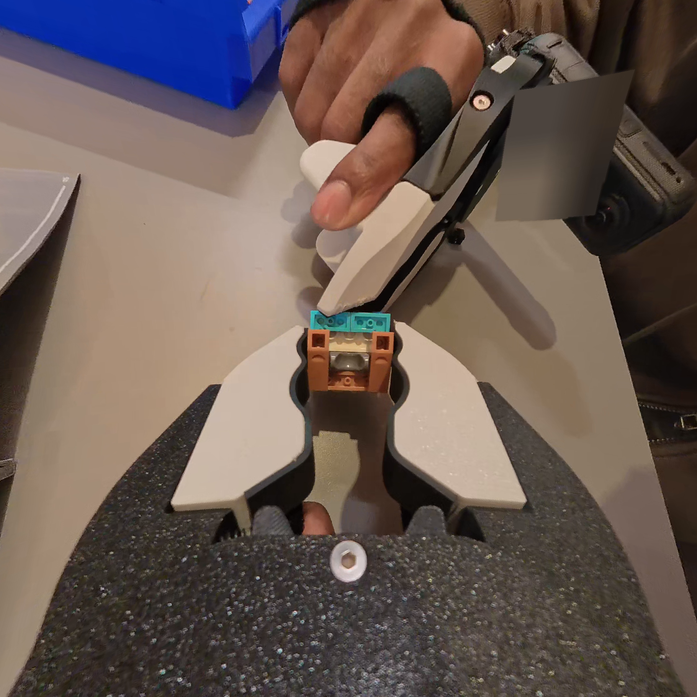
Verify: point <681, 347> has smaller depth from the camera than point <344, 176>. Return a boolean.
false
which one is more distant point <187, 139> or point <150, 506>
point <187, 139>
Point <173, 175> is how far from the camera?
8.2 inches
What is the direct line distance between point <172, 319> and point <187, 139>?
5.8 inches
